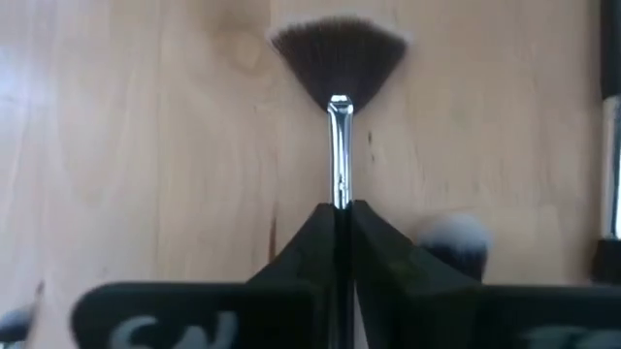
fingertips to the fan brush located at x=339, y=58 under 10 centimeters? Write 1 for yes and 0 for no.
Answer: 1
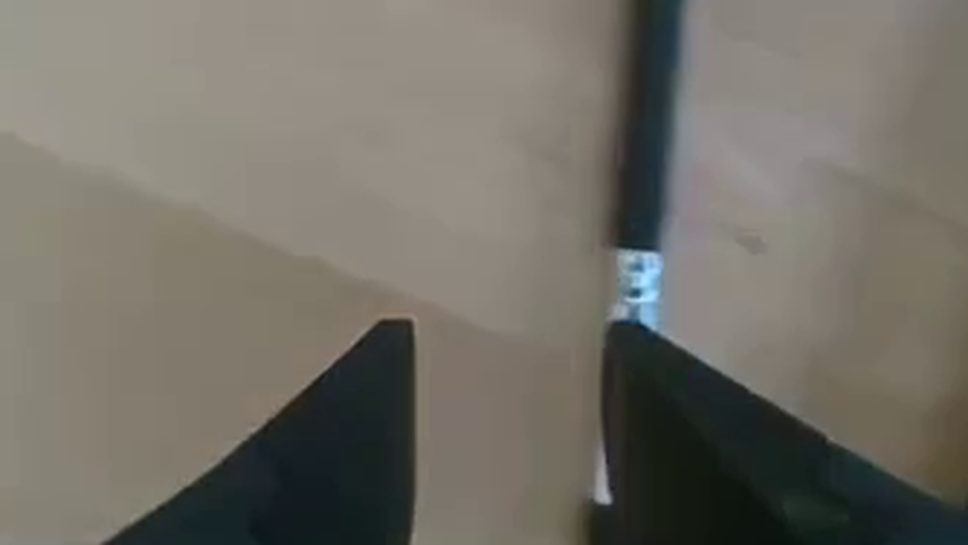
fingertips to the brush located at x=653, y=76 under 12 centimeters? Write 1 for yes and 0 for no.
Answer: 1
